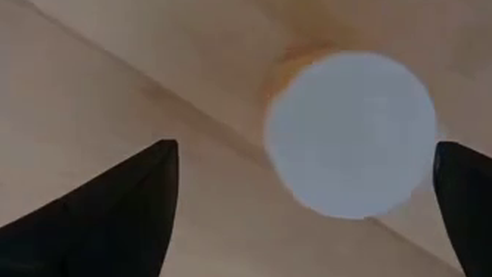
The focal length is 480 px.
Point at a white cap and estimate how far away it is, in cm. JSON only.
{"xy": [351, 134], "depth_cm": 13.0}
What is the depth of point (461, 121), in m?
0.205
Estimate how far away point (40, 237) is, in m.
0.062
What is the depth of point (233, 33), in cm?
19.1
